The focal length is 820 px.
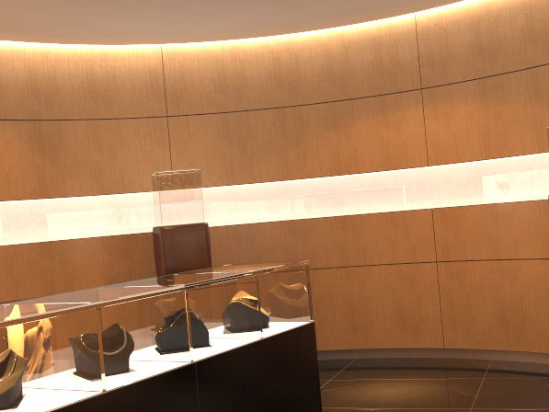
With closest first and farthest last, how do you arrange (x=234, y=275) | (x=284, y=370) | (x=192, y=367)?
(x=192, y=367), (x=234, y=275), (x=284, y=370)

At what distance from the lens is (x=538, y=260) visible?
7.19 m

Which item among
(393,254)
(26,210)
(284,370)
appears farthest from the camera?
(393,254)

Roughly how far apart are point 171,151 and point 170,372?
472cm

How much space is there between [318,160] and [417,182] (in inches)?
40.1

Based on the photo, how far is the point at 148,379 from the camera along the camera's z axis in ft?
11.8

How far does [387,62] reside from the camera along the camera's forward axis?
8.01 metres

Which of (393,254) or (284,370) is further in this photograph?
(393,254)

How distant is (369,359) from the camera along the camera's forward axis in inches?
321

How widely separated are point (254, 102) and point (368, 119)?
117cm

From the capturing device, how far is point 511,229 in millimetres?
7364

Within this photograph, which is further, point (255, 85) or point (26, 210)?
point (255, 85)

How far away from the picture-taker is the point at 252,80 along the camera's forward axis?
8329 millimetres

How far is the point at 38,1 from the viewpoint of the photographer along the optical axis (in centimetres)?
625

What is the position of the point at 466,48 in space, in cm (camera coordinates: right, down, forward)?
(177, -146, 757)

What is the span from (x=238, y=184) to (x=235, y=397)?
14.2 ft

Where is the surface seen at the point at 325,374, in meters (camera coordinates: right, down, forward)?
(0.47, 1.56, 7.56)

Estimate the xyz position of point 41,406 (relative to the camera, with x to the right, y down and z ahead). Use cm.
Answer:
(-88, 76, 305)

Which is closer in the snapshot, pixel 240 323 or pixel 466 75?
pixel 240 323

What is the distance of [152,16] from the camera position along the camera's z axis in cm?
701

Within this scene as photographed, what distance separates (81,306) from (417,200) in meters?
5.14

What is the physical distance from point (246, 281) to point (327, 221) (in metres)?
3.94

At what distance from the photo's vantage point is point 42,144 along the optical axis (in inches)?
302
